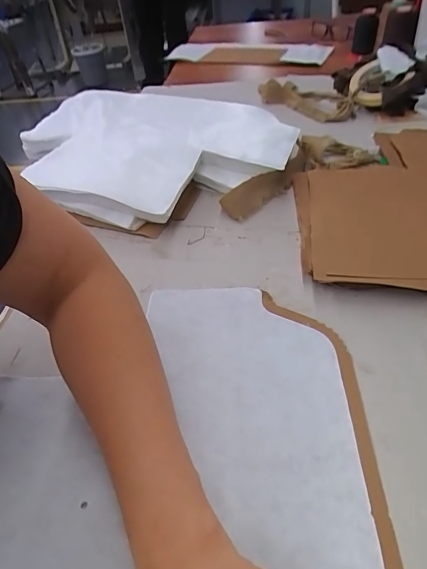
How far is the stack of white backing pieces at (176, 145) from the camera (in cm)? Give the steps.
Endpoints: (19, 137), (288, 159)
True size ≈ 41.8 cm
Size in pixels = √((288 − 19)² + (159 − 137)²) = 270 px
Focal length ≈ 400 px
Distance = focal length × true size ÷ size in pixels = 400 × 41.8 ÷ 270 = 61.9 cm
